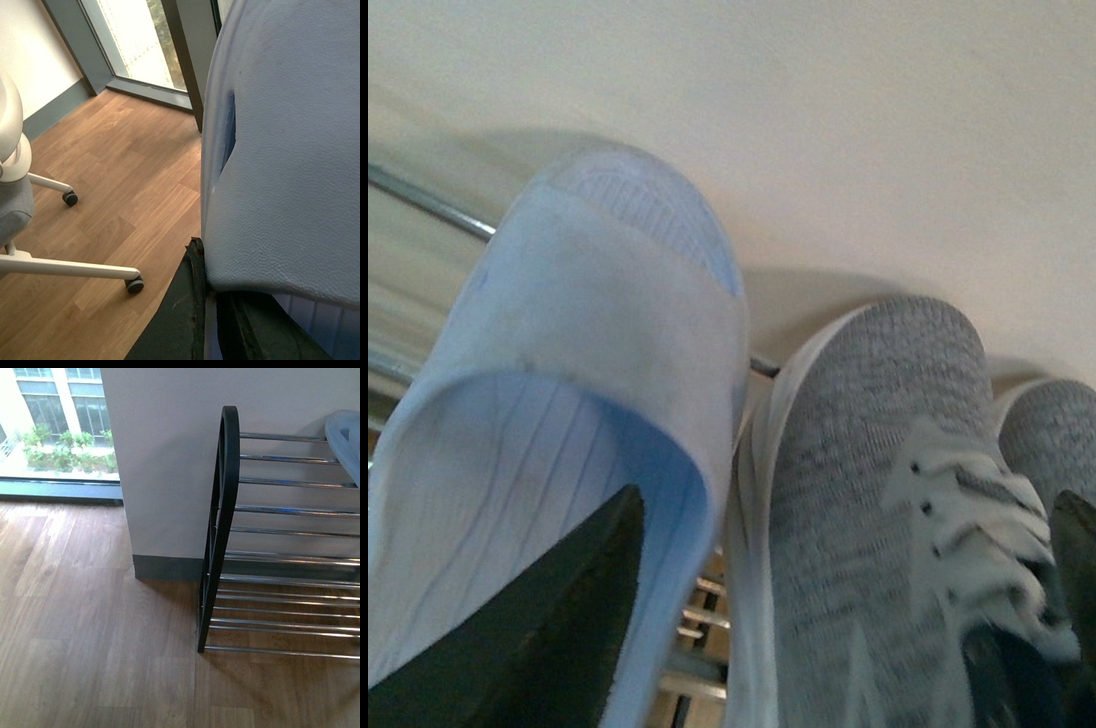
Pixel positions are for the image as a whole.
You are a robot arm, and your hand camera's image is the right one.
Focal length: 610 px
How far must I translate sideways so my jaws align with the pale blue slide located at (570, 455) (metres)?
left by 0.066 m
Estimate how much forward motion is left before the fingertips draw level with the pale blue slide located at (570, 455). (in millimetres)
about 45 mm
